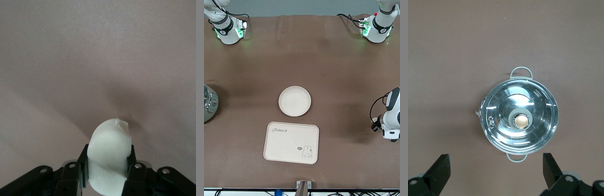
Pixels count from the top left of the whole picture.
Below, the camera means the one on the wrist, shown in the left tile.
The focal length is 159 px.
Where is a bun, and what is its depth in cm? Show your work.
Position in the image: (109, 143)
Opposite edges: (87, 153), (126, 159)
Span in pixels = √((126 − 87)² + (159 − 153)²) = 39 px
Real span ≈ 3.4 cm
Distance = focal length × real span / span in pixels = 159 × 3.4 / 39 = 13.9 cm
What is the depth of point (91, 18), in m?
0.161
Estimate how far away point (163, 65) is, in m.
0.159
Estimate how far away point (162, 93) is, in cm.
16.6
